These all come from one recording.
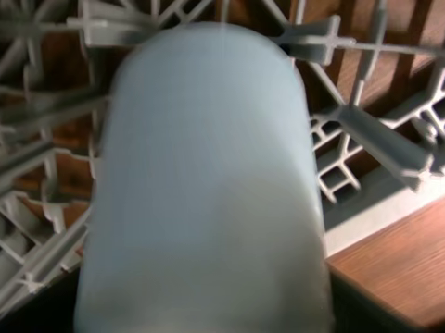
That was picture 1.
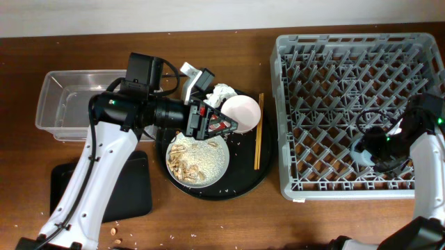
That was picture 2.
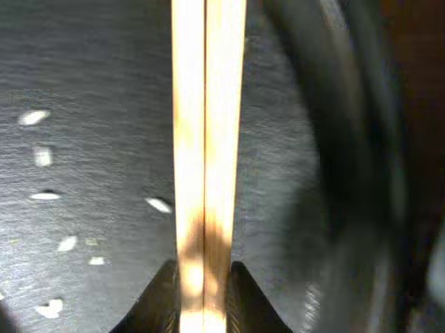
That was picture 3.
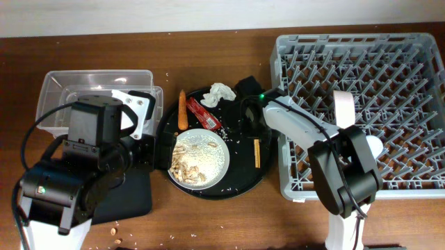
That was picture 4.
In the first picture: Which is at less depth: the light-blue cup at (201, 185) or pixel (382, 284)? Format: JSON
{"answer": "light-blue cup at (201, 185)"}
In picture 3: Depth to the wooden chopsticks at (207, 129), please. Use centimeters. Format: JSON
{"answer_cm": 8.0}
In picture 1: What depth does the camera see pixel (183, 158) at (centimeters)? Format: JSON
{"answer_cm": 7.3}
